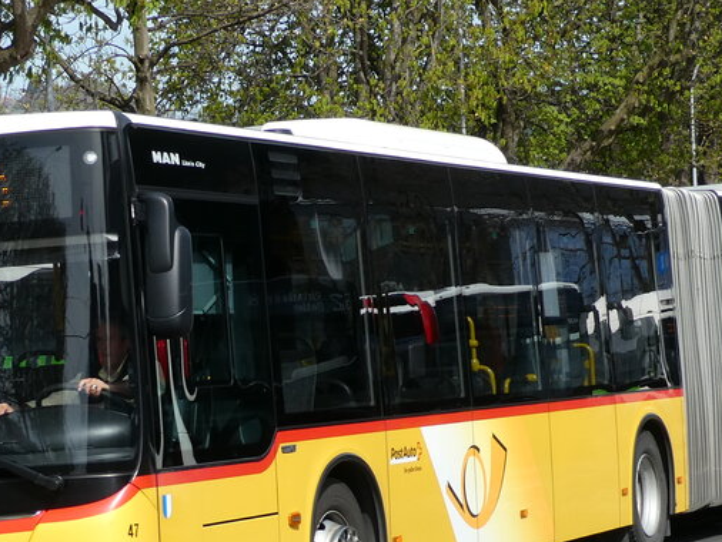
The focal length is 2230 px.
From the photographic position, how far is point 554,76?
36.7m

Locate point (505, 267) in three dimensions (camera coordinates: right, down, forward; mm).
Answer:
(998, -24, 15388)

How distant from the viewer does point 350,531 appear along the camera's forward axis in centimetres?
1259

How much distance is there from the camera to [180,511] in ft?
35.2

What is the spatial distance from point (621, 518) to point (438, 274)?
3.80 meters

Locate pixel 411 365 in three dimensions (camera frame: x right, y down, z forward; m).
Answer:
(0.31, 0.58, 13.58)

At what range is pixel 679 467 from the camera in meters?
18.6

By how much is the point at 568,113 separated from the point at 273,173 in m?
28.5

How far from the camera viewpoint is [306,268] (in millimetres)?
12329

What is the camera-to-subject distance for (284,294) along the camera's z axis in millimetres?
12017

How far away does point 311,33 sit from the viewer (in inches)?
1185

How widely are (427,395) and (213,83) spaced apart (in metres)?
18.5

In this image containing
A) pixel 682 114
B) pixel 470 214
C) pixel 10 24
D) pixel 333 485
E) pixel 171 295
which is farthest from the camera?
pixel 682 114

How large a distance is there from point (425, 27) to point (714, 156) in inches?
487

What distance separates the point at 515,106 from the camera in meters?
36.3

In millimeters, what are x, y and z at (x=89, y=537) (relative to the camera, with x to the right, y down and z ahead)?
(-1264, 1237, 10288)

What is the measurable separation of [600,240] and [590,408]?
4.93ft

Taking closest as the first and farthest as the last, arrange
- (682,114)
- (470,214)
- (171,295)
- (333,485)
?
(171,295), (333,485), (470,214), (682,114)

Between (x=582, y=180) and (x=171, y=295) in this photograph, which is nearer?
(x=171, y=295)

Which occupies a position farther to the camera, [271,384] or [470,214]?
[470,214]

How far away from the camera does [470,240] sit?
1479 cm

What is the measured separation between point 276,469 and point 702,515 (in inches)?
472
